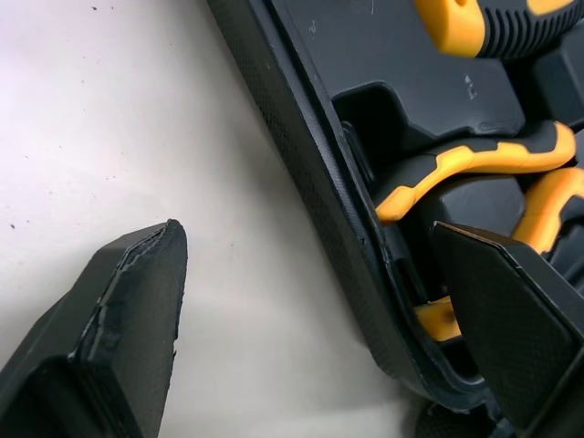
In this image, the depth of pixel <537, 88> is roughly 15.0 centimetres.
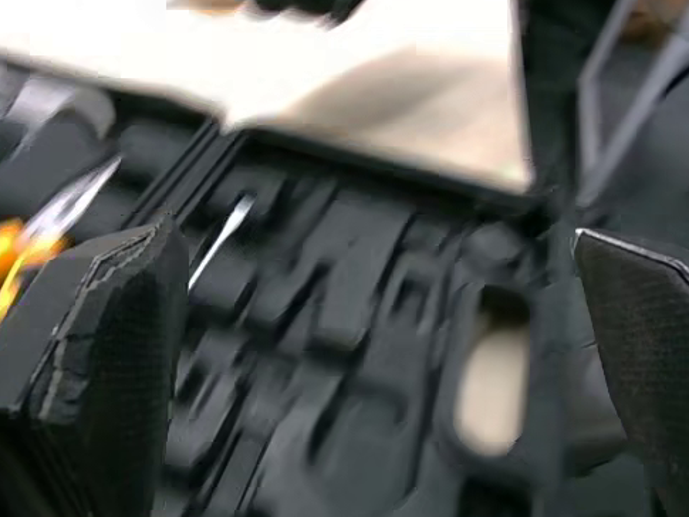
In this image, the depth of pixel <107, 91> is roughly 31.4 centimetres.
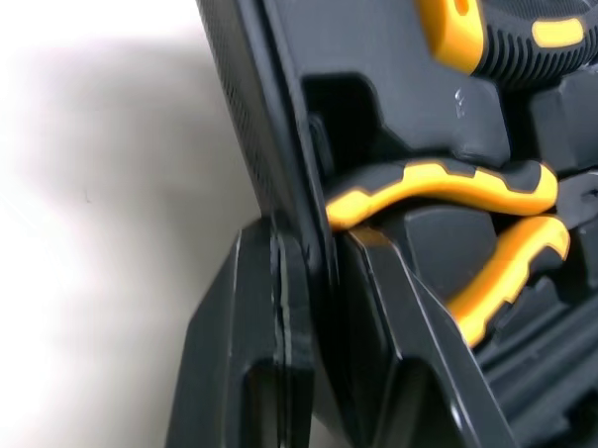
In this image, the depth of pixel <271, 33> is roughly 7.4 centimetres.
